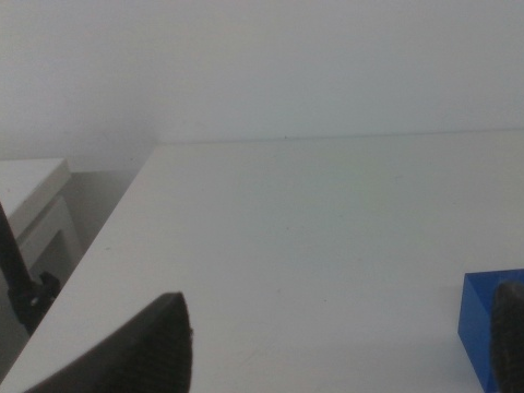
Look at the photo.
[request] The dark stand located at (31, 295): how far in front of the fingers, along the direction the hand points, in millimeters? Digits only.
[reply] 282
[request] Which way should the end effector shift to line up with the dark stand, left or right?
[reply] left
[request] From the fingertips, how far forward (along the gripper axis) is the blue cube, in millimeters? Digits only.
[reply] 163
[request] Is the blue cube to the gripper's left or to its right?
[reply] right
